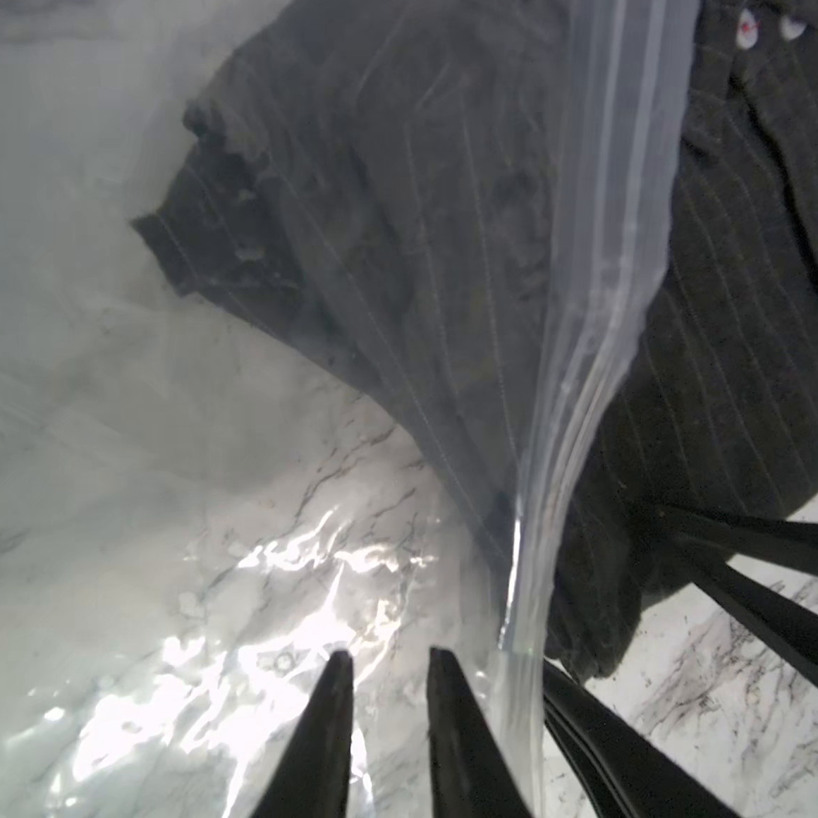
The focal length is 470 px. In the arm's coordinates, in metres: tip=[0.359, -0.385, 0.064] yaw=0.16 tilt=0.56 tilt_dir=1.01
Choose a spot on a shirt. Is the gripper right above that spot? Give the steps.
Shirt: pixel (790, 268)
Where the gripper would land: (318, 574)
Offset right in the picture ≈ 0.166 m
Offset up in the picture ≈ 0.091 m
Picture right, in the arm's axes = (cos(yaw), sin(yaw)) = (cos(0.16), sin(0.16)) = (0.987, 0.159)
Picture up, in the arm's axes = (-sin(yaw), cos(yaw)) = (-0.159, 0.987)
Move = offset right × picture right + offset up × picture up = 0.166 × (0.987, 0.159) + 0.091 × (-0.159, 0.987) = (0.149, 0.116) m
Target = tip + move = (0.359, -0.385) + (0.149, 0.116) = (0.508, -0.269) m
Length of the move = √(0.149² + 0.116²) = 0.189 m
Lined up (within 0.02 m)? 0.189 ≥ 0.02, so no
